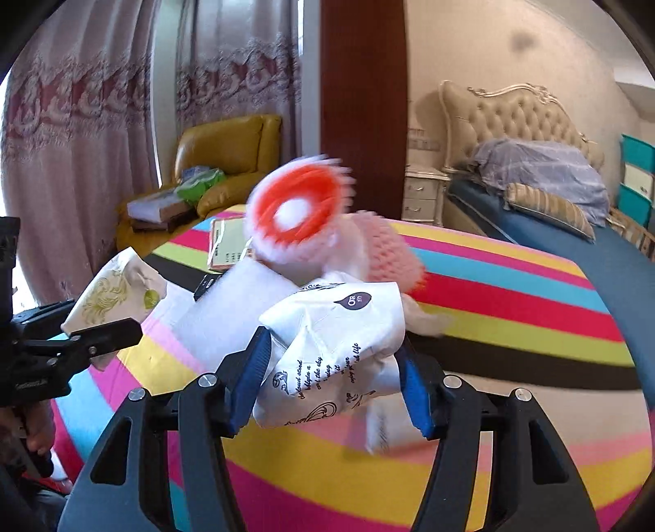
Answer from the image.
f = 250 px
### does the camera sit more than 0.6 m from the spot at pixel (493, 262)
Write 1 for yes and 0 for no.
0

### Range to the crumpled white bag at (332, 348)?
0.089 m

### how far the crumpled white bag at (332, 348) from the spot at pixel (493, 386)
0.175 m

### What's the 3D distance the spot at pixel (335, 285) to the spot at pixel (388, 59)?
0.774 m

